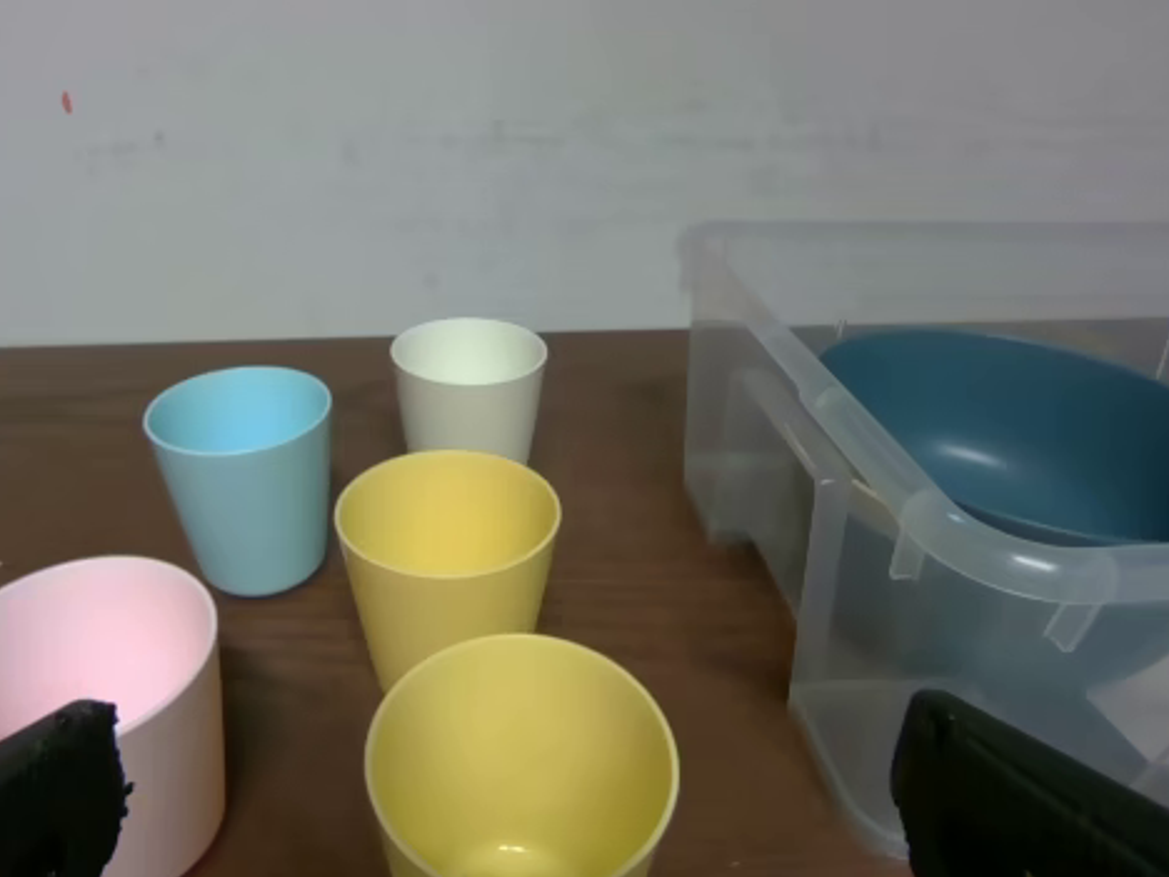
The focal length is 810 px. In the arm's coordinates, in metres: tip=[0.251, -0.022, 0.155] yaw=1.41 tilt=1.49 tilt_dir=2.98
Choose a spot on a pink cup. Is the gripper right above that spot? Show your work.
Pink cup: at (96, 628)
Spot straight below the gripper: below the image
Gap right in the image: about -0.123 m
Gap up in the image: about 0.128 m
Image right, in the arm's axes = (cos(yaw), sin(yaw)) = (cos(1.41), sin(1.41)) = (0.160, 0.987)
Image up, in the arm's axes = (-sin(yaw), cos(yaw)) = (-0.987, 0.160)
Move = gap right * image right + gap up * image up = -0.123 * (0.160, 0.987) + 0.128 * (-0.987, 0.160) = (-0.146, -0.101) m
Goal = tip + move = (0.251, -0.022) + (-0.146, -0.101) = (0.105, -0.123) m
Distance to move = sqrt((-0.146)^2 + (-0.101)^2) = 0.178 m
Lined up (within 0.02 m)? 0.178 >= 0.02, so no
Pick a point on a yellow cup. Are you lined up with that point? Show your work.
Yellow cup: at (523, 770)
Spot straight below the gripper: below the image
Gap right in the image: about 0.014 m
Gap up in the image: about 0.094 m
Image right, in the arm's axes = (cos(yaw), sin(yaw)) = (cos(1.41), sin(1.41)) = (0.160, 0.987)
Image up, in the arm's axes = (-sin(yaw), cos(yaw)) = (-0.987, 0.160)
Move = gap right * image right + gap up * image up = 0.014 * (0.160, 0.987) + 0.094 * (-0.987, 0.160) = (-0.091, 0.029) m
Goal = tip + move = (0.251, -0.022) + (-0.091, 0.029) = (0.160, 0.007) m
Distance to move = sqrt((-0.091)^2 + 0.029^2) = 0.096 m
Lined up (within 0.02 m)? 0.096 >= 0.02, so no
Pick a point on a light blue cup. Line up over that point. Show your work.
Light blue cup: at (241, 423)
Spot straight below the gripper: below the image
Gap right in the image: about -0.110 m
Gap up in the image: about 0.255 m
Image right, in the arm's axes = (cos(yaw), sin(yaw)) = (cos(1.41), sin(1.41)) = (0.160, 0.987)
Image up, in the arm's axes = (-sin(yaw), cos(yaw)) = (-0.987, 0.160)
Move = gap right * image right + gap up * image up = -0.110 * (0.160, 0.987) + 0.255 * (-0.987, 0.160) = (-0.269, -0.068) m
Goal = tip + move = (0.251, -0.022) + (-0.269, -0.068) = (-0.018, -0.090) m
Distance to move = sqrt((-0.269)^2 + (-0.068)^2) = 0.277 m
Lined up before moving (within 0.02 m)? 0.277 >= 0.02, so no
